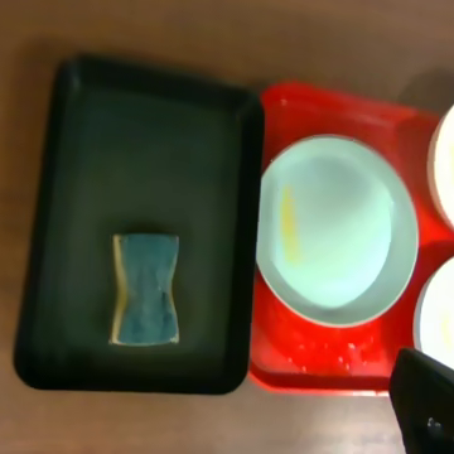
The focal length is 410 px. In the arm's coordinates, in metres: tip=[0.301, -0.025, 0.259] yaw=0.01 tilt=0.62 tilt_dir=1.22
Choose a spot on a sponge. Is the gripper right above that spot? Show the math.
Sponge: at (145, 289)
Where the gripper would land: (113, 302)
Error right in the image ~ 0.024 m
Error up in the image ~ 0.013 m
Image right, in the arm's axes = (cos(yaw), sin(yaw)) = (cos(0.01), sin(0.01)) = (1.000, 0.010)
Image up, in the arm's axes = (-sin(yaw), cos(yaw)) = (-0.010, 1.000)
Move = error right * image right + error up * image up = 0.024 * (1.000, 0.010) + 0.013 * (-0.010, 1.000) = (0.024, 0.013) m
Goal = tip + move = (0.301, -0.025) + (0.024, 0.013) = (0.325, -0.012) m
Length of the move = sqrt(0.024**2 + 0.013**2) = 0.027 m
Lined up (within 0.02 m)? 0.027 >= 0.02, so no
